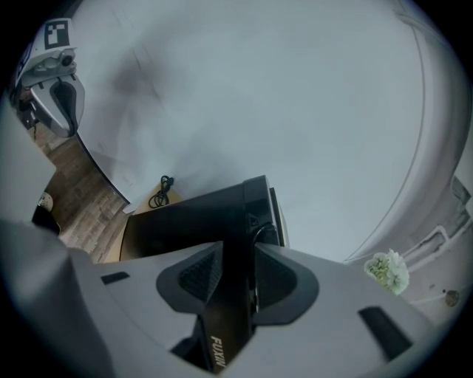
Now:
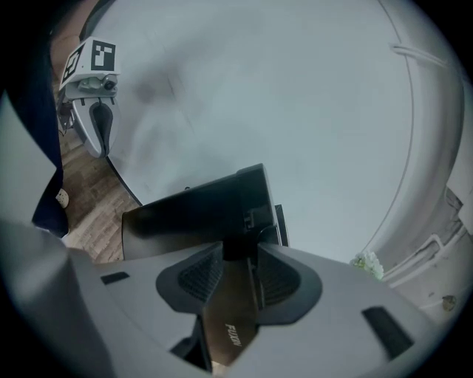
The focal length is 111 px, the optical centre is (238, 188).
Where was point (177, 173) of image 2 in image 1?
[152, 159]
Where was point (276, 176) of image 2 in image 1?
[269, 153]
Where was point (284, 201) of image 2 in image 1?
[281, 187]
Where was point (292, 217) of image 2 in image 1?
[292, 206]
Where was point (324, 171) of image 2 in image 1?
[331, 146]
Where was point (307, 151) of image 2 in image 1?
[308, 118]
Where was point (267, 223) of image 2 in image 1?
on the gripper
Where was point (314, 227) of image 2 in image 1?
[317, 217]
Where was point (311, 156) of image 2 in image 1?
[314, 125]
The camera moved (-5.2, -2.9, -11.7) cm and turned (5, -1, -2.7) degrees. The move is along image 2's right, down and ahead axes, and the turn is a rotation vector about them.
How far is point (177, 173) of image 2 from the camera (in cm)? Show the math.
Match in image 1: (152, 159)
Lens distortion: too large to triangulate
Estimated depth ≈ 58.8 cm
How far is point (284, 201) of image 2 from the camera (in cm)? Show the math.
Match in image 1: (281, 187)
Lens distortion: small
Without the rotation = (281, 187) rotated by (-5, 1, 2.7) degrees = (283, 199)
Parallax in y = 199 - 201 = -2 px, too small to triangulate
Estimated depth ≈ 58.3 cm
